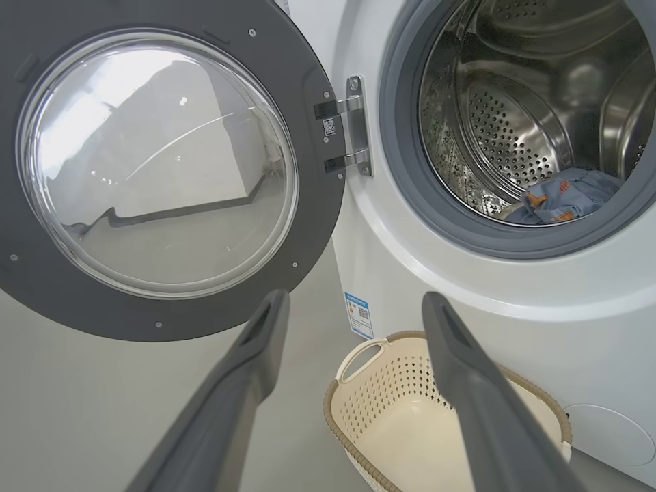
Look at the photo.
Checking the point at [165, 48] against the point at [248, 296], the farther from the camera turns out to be the point at [248, 296].
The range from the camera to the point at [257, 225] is 18.3 inches.
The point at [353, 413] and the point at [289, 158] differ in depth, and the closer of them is the point at [289, 158].
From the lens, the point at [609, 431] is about 15.3 inches away.
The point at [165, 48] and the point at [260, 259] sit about 10.6 inches from each other.
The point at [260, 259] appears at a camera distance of 18.9 inches.
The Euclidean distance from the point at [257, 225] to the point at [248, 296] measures 4.3 inches.
